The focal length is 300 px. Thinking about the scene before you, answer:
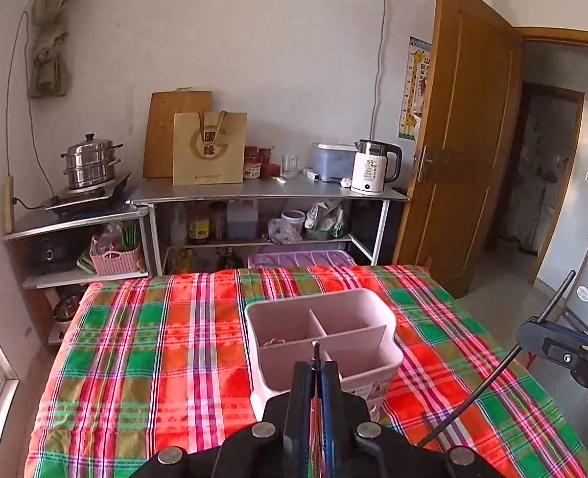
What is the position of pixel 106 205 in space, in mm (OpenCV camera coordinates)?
(-738, -164, 1023)

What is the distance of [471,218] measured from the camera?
161.6cm

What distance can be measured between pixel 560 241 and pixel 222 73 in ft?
9.729

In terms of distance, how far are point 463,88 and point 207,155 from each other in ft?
4.137

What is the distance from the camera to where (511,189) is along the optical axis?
109.90 inches

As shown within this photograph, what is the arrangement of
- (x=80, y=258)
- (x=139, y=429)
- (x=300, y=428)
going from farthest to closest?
1. (x=80, y=258)
2. (x=139, y=429)
3. (x=300, y=428)

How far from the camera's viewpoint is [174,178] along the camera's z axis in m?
1.218

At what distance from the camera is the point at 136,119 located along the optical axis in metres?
1.303

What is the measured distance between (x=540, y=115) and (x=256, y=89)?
3223 millimetres

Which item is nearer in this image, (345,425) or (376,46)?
(345,425)

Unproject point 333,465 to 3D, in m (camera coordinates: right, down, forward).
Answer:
(0.009, 0.057, 0.060)

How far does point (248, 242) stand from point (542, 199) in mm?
3806

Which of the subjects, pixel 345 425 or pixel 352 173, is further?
pixel 352 173

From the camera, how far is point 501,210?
2.841 meters

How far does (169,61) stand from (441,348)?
1.619 metres

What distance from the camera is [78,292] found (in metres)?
1.204

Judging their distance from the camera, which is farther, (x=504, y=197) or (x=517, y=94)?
(x=504, y=197)

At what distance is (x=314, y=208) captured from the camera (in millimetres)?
1550

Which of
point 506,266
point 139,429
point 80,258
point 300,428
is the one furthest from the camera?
point 506,266

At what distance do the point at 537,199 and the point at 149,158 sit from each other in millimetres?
4140

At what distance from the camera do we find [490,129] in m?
1.385

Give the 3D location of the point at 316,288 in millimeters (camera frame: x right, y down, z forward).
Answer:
(43, 97, 589)

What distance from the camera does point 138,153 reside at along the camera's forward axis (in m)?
1.369
